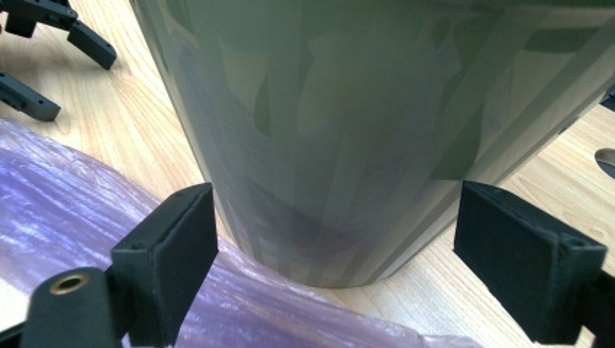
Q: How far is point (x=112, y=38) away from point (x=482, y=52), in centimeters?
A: approximately 38.9cm
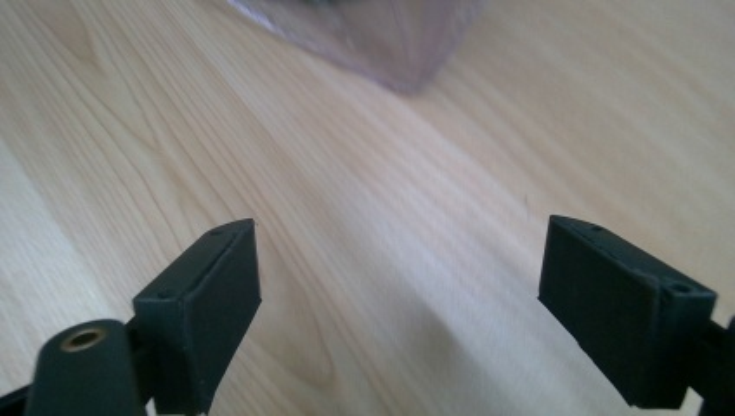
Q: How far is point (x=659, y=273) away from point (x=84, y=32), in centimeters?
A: approximately 21.0cm
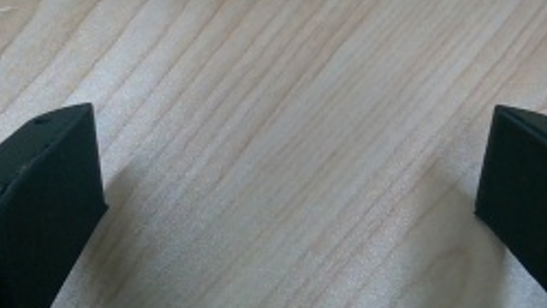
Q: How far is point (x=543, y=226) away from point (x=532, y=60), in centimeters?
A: approximately 5.9cm
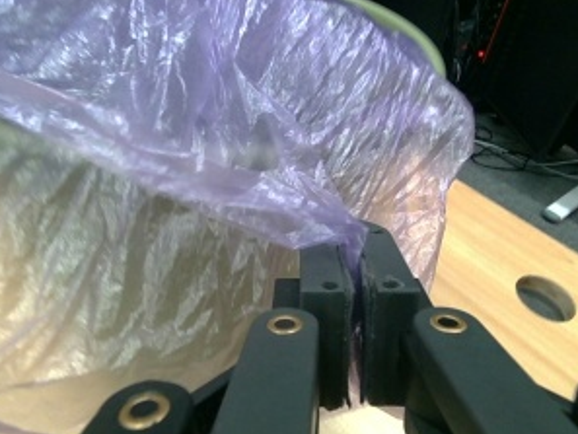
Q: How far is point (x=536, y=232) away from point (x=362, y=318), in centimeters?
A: approximately 40.9cm
